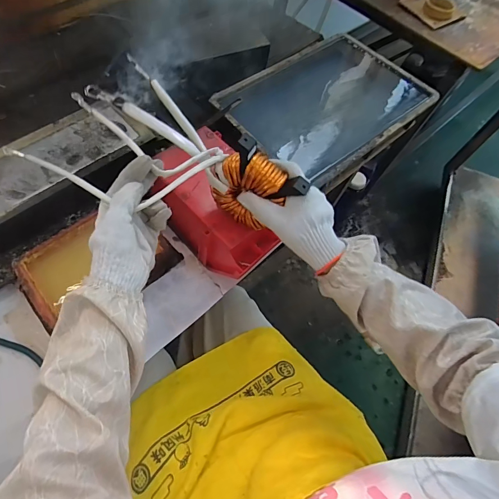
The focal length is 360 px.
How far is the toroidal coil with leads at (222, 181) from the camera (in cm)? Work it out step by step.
Endpoints: (72, 93), (263, 227)
Real span ≈ 31.1 cm
Apparent span = √((263 − 72)² + (227 − 93)²) = 233 px
Depth = focal length × real span ÷ apparent span = 360 × 31.1 ÷ 233 = 48.1 cm
